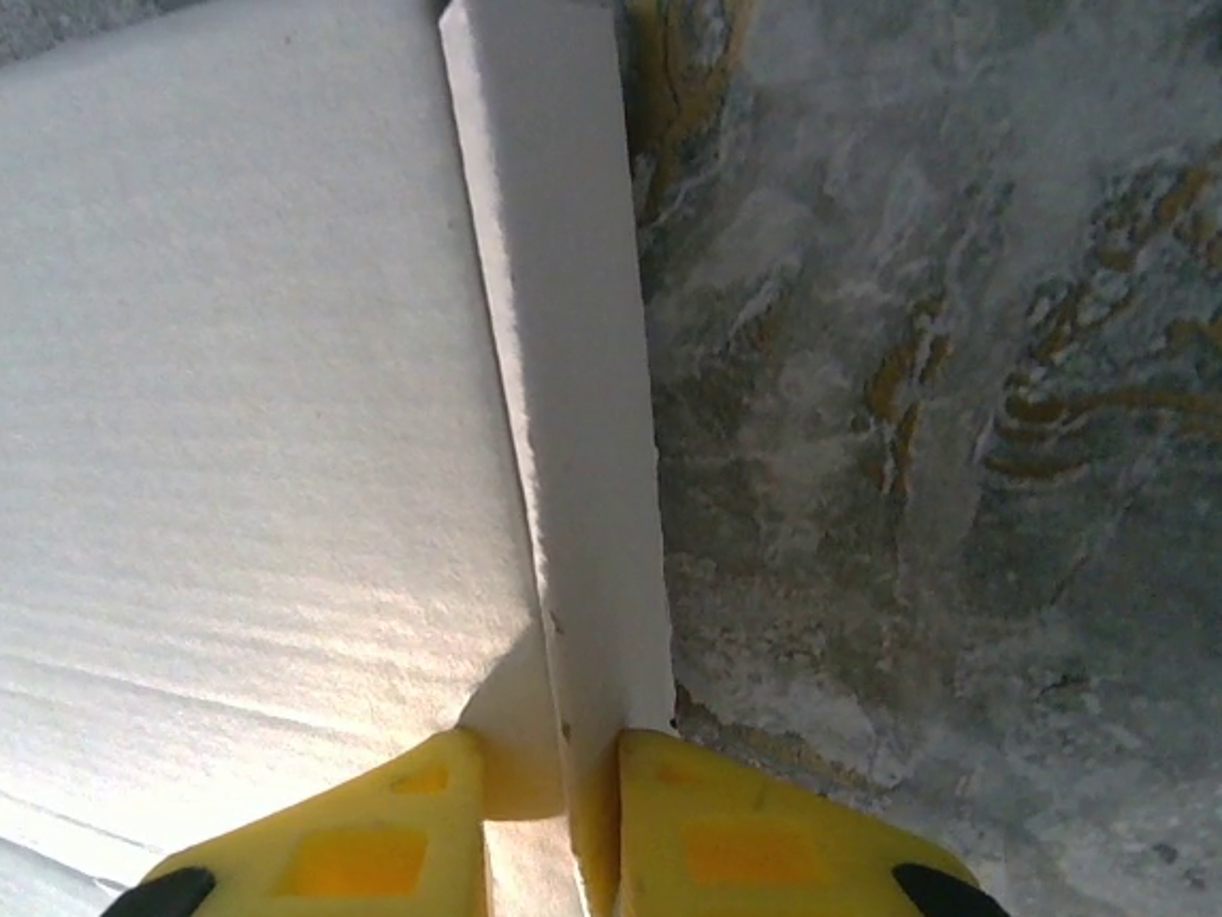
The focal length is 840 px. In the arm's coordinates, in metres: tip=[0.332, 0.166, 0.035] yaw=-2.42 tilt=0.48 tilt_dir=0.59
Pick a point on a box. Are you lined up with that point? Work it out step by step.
Box: at (259, 451)
Spot straight below the gripper: (554, 776)
Error right in the image ≈ -0.030 m
Error up in the image ≈ 0.037 m
Image right, in the arm's axes = (cos(yaw), sin(yaw)) = (cos(-2.42), sin(-2.42)) = (-0.751, -0.661)
Image up, in the arm's axes = (-sin(yaw), cos(yaw)) = (0.661, -0.751)
Move = error right × image right + error up × image up = -0.030 × (-0.751, -0.661) + 0.037 × (0.661, -0.751) = (0.047, -0.008) m
Goal = tip + move = (0.332, 0.166) + (0.047, -0.008) = (0.379, 0.158) m
Length of the move = √(0.047² + (-0.008)²) = 0.048 m
Lined up (within 0.02 m)? 0.048 ≥ 0.02, so no
